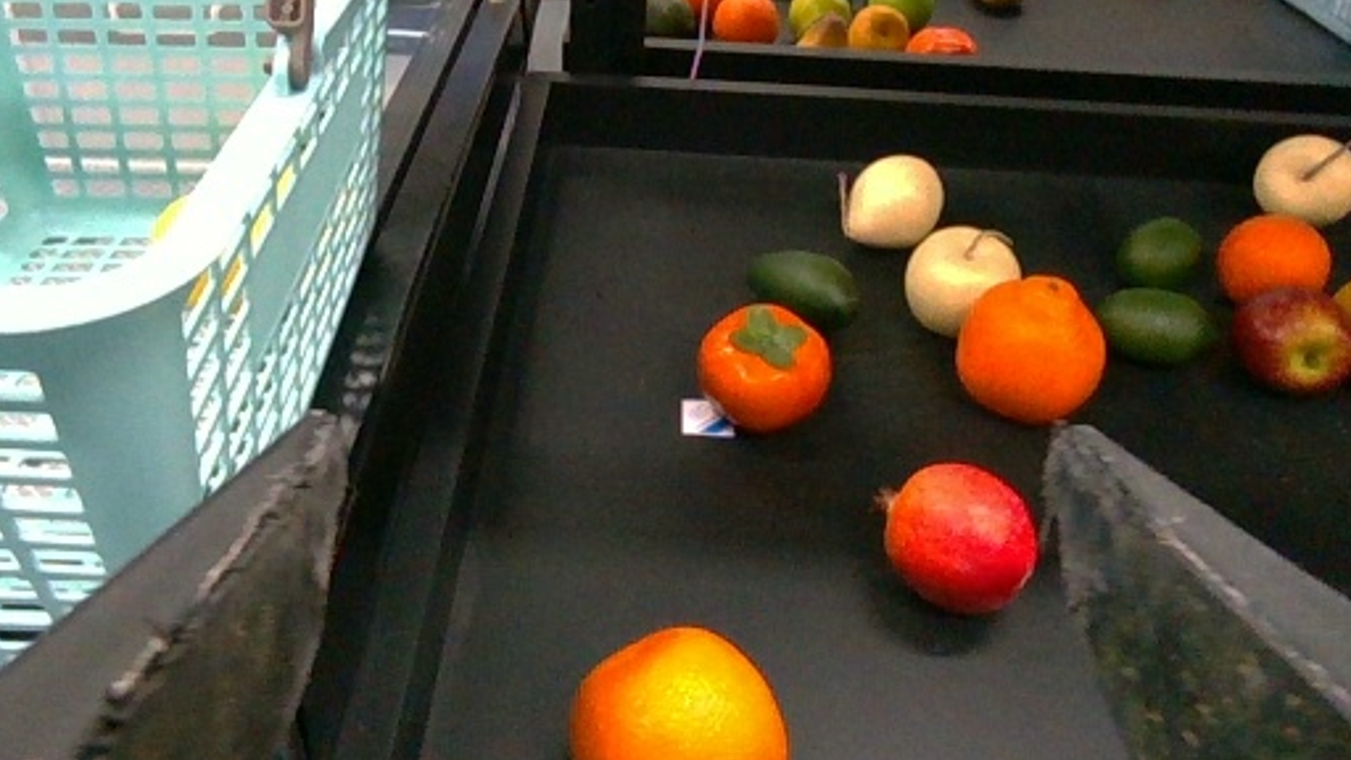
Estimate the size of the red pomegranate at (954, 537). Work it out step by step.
Physical size: about 7.8 cm
Edge pixels: (907, 585), (1010, 483)
Size in the image = sqrt((1010 - 907)^2 + (585 - 483)^2) = 145 px
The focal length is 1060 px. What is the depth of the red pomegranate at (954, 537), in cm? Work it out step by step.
Distance = focal length * physical size / size in the image = 1060 * 7.8 / 145 = 57.0 cm
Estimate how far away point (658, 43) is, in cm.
111.2
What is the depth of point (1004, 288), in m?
0.72
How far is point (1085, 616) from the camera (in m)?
0.09
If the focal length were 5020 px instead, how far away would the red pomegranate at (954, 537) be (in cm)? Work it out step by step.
Distance = focal length * physical size / size in the image = 5020 * 7.8 / 145 = 270.0 cm
